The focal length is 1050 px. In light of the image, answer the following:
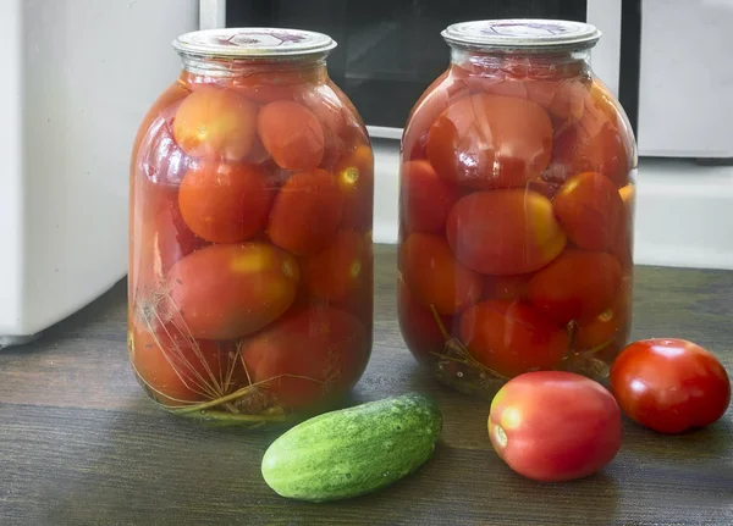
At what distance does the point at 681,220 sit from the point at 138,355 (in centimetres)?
64

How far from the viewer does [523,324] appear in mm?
742

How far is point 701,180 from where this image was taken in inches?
44.6

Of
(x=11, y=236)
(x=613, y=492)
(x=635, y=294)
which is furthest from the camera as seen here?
(x=635, y=294)

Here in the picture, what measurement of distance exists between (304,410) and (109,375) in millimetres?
195

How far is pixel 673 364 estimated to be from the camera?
0.73 m

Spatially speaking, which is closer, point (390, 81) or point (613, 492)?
point (613, 492)

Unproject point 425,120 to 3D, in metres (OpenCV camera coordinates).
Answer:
(0.04, -0.10, 0.77)

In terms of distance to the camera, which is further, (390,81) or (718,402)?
(390,81)

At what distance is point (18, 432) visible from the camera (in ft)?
2.41

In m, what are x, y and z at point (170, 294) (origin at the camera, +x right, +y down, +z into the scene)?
(-0.13, 0.02, 0.71)

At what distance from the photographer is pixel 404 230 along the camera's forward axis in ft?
2.62

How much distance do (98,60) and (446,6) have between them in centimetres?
36

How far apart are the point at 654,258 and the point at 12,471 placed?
0.72m

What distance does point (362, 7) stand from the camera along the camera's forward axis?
110 cm

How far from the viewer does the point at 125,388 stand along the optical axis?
816mm

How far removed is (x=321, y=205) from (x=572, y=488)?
25cm

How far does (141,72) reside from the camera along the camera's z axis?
1030 mm

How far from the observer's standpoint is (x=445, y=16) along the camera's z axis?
1081mm

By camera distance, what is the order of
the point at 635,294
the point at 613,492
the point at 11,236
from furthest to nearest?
1. the point at 635,294
2. the point at 11,236
3. the point at 613,492

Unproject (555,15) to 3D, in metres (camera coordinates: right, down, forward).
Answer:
(0.19, -0.25, 1.05)

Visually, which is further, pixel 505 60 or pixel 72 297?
pixel 72 297
